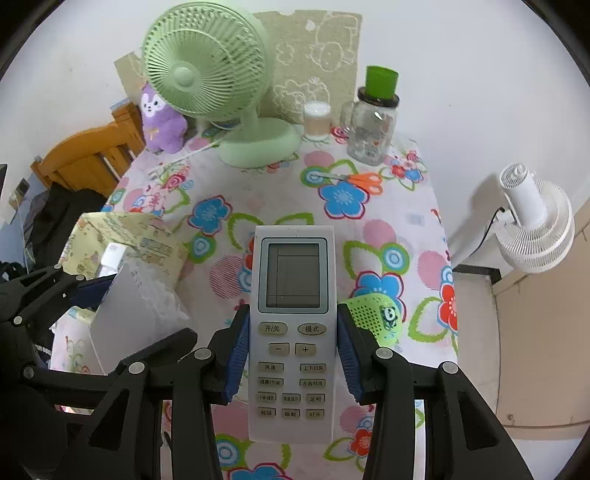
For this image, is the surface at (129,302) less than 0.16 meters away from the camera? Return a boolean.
True
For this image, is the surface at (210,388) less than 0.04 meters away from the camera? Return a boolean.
False
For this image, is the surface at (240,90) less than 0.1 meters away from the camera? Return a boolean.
False
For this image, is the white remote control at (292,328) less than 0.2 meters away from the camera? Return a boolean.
True
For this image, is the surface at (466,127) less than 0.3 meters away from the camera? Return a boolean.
False
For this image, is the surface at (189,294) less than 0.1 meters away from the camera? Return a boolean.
False
